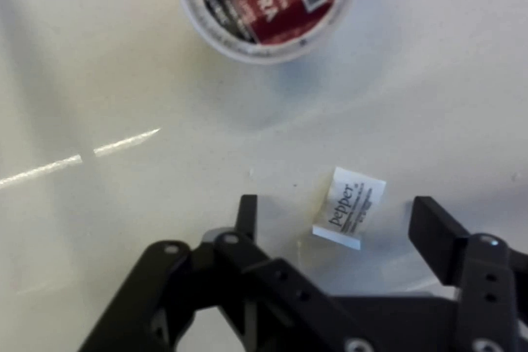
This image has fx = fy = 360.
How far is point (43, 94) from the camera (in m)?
0.15
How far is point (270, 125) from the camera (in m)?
0.16
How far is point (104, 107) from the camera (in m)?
0.15
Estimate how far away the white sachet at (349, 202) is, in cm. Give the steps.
Real size ≈ 3.7 cm
Edge pixels: (334, 241), (361, 174)
Size in pixels = √((361 - 334)² + (241 - 174)²) = 72 px
Depth = focal length × real size / size in pixels = 360 × 3.7 / 72 = 18.5 cm
